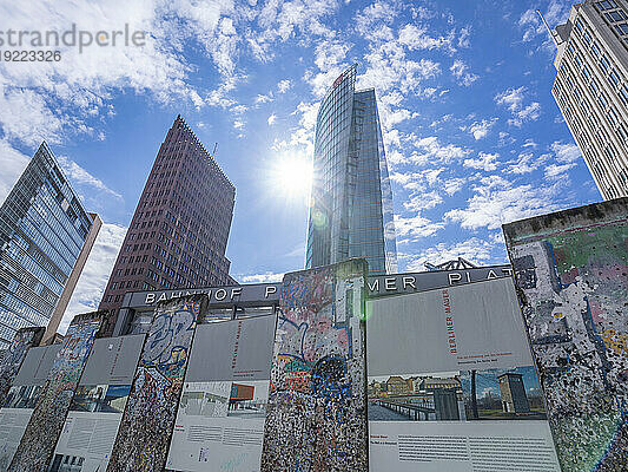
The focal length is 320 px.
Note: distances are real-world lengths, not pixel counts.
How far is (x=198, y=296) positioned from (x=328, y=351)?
727 cm

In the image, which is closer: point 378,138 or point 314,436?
point 314,436

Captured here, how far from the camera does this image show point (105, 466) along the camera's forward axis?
12.8 metres

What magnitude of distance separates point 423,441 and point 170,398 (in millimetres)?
9923

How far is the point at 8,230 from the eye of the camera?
2362 inches

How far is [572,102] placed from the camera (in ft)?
156

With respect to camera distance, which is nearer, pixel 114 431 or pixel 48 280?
pixel 114 431

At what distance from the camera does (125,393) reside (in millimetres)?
14208

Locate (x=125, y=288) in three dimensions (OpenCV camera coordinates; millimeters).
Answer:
(-34814, 9695, 60483)

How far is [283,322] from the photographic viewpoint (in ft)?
36.9

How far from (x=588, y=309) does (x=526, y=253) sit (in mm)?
1788

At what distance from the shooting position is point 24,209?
62.9 m

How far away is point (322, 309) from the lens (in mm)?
10608

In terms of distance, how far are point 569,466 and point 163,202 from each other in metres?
75.2

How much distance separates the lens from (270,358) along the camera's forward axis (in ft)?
37.0

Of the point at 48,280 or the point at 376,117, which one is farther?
the point at 48,280

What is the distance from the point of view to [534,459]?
6263mm

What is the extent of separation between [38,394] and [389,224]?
140ft

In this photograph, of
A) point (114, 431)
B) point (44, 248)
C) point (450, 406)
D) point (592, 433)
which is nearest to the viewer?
point (592, 433)

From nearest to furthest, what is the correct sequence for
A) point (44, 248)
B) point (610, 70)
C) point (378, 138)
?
point (610, 70), point (378, 138), point (44, 248)

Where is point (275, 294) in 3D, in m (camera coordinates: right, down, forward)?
(-3.25, 4.96, 27.22)

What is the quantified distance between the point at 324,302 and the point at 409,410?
13.2 ft

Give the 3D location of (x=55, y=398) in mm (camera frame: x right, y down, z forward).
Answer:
(-12844, 8087, 16445)
